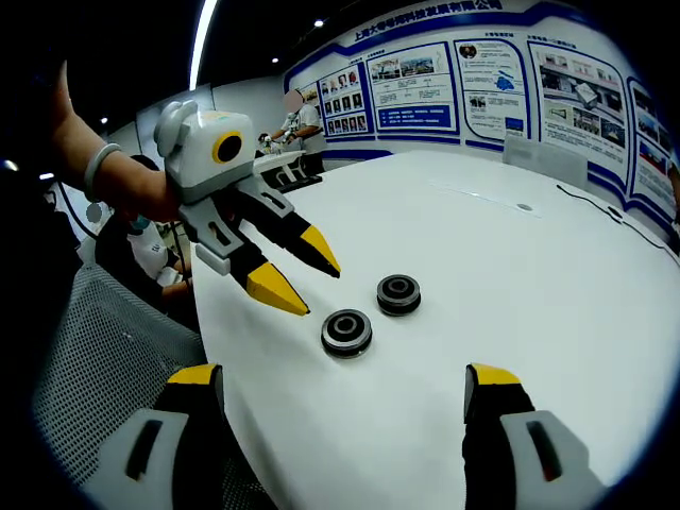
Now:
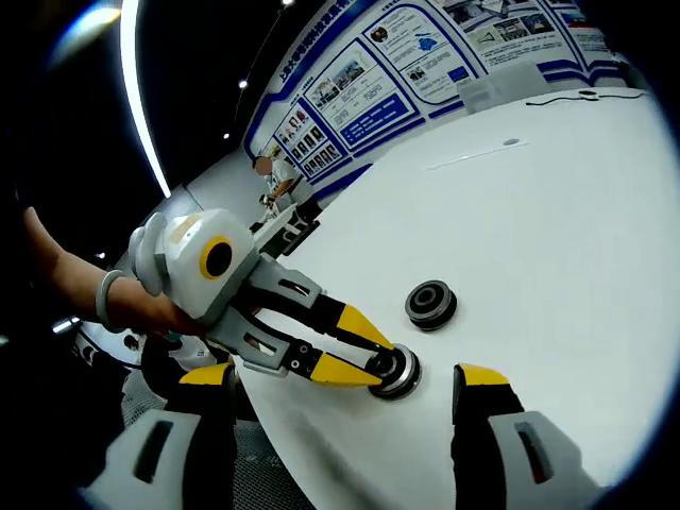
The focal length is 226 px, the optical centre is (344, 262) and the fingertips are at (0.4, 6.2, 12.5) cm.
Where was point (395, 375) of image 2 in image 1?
[349, 336]
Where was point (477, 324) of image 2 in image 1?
[434, 325]
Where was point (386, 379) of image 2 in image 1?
[338, 336]
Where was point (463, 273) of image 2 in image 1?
[434, 283]
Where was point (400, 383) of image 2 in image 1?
[348, 345]
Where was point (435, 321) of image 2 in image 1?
[397, 308]
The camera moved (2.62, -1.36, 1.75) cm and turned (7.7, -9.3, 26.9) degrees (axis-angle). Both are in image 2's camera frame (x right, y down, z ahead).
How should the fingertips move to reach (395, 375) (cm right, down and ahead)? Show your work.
In image 1: (349, 336)
Lens distortion: too large to triangulate
Depth by eye ~ 13.8 cm
Right of the camera ~ 3.5 cm
Down from the camera ~ 7.7 cm
Offset = (right, down, depth) - fingertips = (3.5, 7.7, 13.8) - (0.4, 6.2, 12.5) = (3.1, 1.5, 1.3) cm
Would closing now pinch that exact spot? maybe
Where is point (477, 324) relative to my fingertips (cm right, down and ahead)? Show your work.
In image 1: (434, 325)
Lens distortion: too large to triangulate
Depth by eye ~ 14.4 cm
Right of the camera ~ 10.1 cm
Down from the camera ~ 4.7 cm
Offset = (right, down, depth) - fingertips = (10.1, 4.7, 14.4) - (0.4, 6.2, 12.5) = (9.7, -1.5, 1.9) cm
Would closing now pinch that exact spot? no
